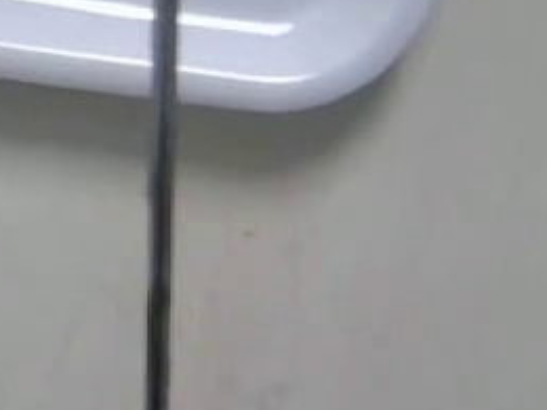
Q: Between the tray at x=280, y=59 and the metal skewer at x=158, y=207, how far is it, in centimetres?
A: 3.8 centimeters or so.
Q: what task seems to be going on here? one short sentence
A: It's not clear, but a thin dark rod is being held or positioned in front of a white dish.
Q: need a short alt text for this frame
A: Dark thin rod near glossy white dish
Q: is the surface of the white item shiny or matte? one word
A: Shiny
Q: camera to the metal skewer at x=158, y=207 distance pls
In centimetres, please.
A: 20.8 centimeters, roughly.
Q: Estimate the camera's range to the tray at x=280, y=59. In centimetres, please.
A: Approximately 20.4 centimeters.
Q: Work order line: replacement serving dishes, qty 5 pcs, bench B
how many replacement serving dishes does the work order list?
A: 5 pcs
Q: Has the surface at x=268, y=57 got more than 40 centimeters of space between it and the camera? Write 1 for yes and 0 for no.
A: 0
